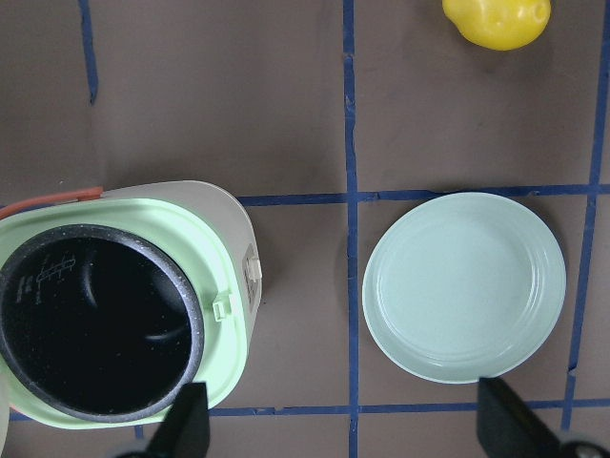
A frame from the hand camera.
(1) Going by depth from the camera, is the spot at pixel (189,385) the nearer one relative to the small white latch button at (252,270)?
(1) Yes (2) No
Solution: (1) Yes
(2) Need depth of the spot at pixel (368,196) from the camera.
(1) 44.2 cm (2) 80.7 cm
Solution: (1) 44.2 cm
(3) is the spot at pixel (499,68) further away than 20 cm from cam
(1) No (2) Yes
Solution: (2) Yes
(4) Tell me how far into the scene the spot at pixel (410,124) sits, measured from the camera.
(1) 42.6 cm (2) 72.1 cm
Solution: (1) 42.6 cm
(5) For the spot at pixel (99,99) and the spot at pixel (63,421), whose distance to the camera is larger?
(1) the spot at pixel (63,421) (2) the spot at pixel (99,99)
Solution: (2) the spot at pixel (99,99)
